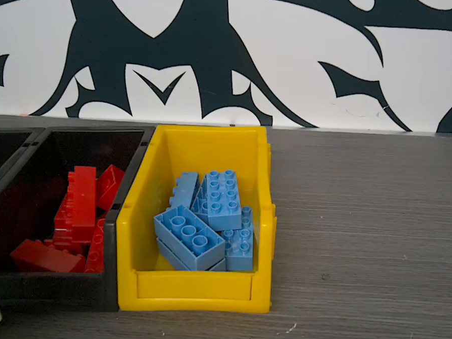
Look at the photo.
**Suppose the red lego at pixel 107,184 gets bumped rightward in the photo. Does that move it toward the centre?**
yes

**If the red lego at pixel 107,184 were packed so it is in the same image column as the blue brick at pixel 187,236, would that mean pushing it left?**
no

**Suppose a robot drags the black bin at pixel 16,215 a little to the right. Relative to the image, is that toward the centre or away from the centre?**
toward the centre

